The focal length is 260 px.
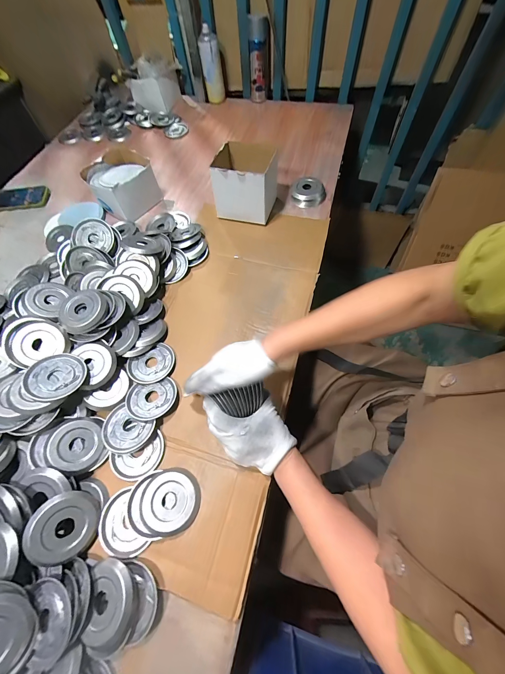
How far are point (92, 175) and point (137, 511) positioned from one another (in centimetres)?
83.9

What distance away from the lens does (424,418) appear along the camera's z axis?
256 millimetres

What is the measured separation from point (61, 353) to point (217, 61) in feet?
4.20

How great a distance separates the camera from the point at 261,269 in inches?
23.63

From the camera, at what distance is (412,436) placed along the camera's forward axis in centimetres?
27.0

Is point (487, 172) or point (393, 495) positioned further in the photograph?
point (487, 172)

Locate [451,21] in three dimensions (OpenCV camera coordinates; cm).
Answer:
(54.2, -86.0, 70.6)

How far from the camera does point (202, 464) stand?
1.379ft

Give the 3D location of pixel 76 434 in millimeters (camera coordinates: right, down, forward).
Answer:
(-286, 159, 421)

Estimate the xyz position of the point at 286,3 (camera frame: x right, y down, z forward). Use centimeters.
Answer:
(11.1, -107.4, 83.4)

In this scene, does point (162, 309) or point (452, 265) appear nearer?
point (452, 265)

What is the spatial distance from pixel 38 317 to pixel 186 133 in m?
0.92

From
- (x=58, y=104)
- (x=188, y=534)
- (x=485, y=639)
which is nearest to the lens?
(x=485, y=639)

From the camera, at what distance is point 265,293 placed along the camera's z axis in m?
0.57

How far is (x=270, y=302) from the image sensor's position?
0.56m

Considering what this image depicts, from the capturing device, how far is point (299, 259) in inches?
23.76

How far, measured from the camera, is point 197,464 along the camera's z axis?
1.378ft

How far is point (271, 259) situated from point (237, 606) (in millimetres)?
601

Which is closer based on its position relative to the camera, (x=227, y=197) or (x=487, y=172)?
(x=227, y=197)

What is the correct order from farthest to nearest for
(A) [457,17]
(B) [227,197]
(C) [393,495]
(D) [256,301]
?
(A) [457,17] → (B) [227,197] → (D) [256,301] → (C) [393,495]

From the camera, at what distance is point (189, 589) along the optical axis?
1.155 ft

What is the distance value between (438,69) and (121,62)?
1.35 metres

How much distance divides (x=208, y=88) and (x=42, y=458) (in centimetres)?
141.7
